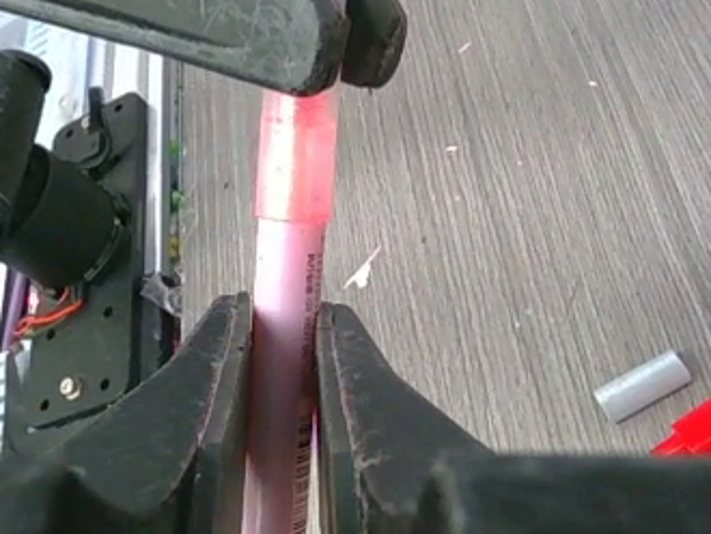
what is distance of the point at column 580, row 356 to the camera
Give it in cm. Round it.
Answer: around 32cm
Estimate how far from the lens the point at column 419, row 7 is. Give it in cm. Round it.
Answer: around 43cm
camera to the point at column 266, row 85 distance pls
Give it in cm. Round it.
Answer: around 12cm
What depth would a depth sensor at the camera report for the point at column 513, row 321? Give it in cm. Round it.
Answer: around 33cm
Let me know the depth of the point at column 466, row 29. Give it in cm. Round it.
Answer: around 41cm
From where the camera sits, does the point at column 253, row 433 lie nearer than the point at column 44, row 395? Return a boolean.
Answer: true
